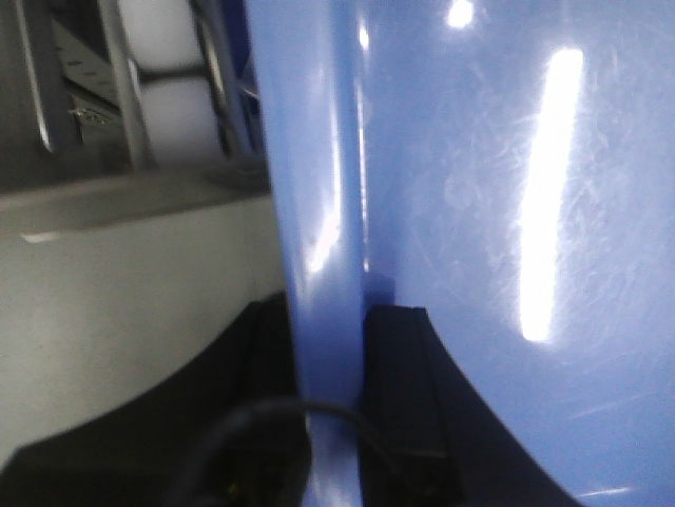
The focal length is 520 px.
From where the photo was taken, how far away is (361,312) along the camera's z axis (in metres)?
0.09

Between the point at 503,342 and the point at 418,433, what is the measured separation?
0.282ft

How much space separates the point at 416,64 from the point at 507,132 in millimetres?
29

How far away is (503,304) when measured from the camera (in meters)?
0.15

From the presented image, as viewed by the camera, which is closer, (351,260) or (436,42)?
(351,260)

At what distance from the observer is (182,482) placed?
0.06m

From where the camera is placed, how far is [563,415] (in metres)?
0.16

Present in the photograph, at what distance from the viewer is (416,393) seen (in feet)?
0.27

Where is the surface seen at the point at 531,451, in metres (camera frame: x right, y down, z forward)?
(0.063, 0.068, 0.162)

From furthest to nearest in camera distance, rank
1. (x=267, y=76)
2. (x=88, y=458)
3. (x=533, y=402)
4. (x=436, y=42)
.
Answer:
(x=533, y=402) > (x=436, y=42) > (x=267, y=76) > (x=88, y=458)

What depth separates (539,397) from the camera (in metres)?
0.16

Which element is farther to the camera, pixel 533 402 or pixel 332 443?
pixel 533 402

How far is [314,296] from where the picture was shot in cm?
9.1

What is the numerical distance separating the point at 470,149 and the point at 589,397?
0.280 feet

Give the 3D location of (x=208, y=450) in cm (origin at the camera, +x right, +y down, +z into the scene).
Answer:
(-1.4, 2.7, 6.5)

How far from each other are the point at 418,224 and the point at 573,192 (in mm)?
40

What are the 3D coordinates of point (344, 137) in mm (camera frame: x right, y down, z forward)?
(3, -15, 87)

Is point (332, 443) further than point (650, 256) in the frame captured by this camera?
No

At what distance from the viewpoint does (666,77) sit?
12.9 cm

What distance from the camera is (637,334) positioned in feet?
0.49

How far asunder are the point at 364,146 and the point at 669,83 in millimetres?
76

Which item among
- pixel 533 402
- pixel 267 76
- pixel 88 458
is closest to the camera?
pixel 88 458
